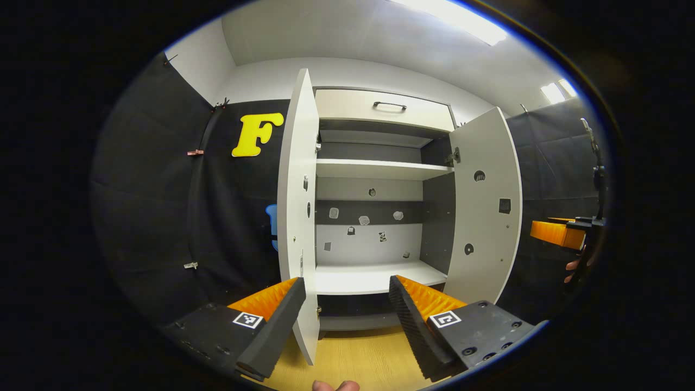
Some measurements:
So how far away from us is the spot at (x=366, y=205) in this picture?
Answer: 79.1 cm
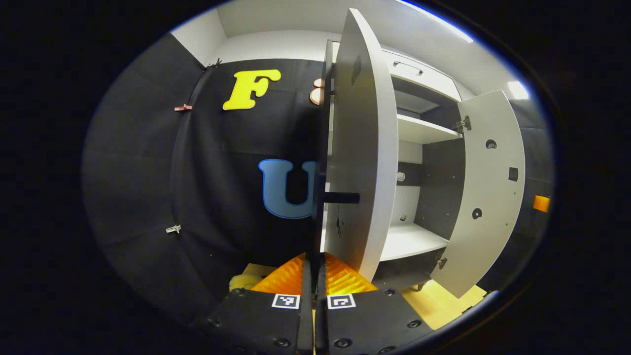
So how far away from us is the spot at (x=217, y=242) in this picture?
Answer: 67.5 cm
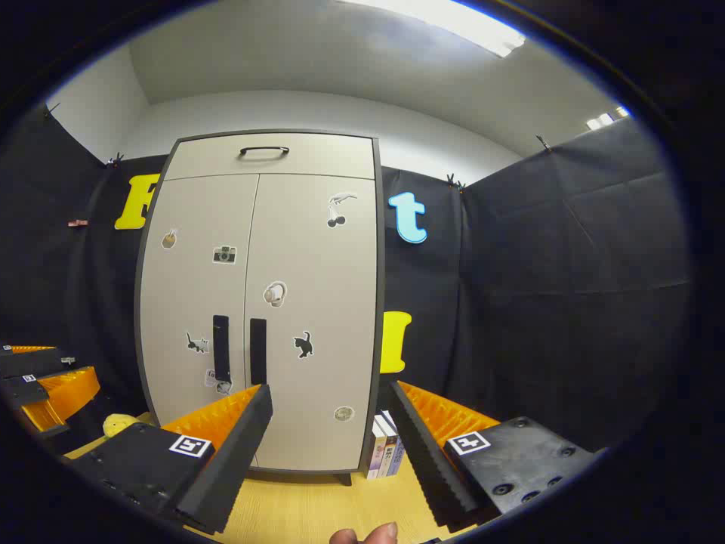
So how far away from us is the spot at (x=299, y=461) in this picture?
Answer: 37.8 cm
